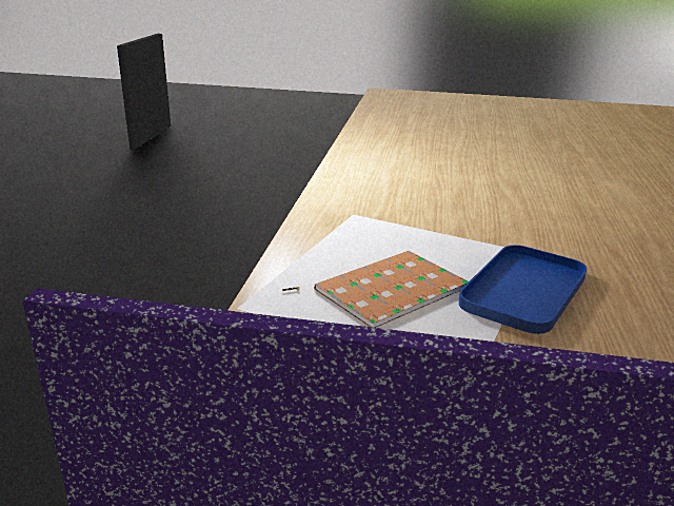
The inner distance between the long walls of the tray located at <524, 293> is 14.0 cm.
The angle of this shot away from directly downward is 64 deg.
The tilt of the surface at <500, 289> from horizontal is 0 deg.
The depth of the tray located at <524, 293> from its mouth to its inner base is 1.5 cm.
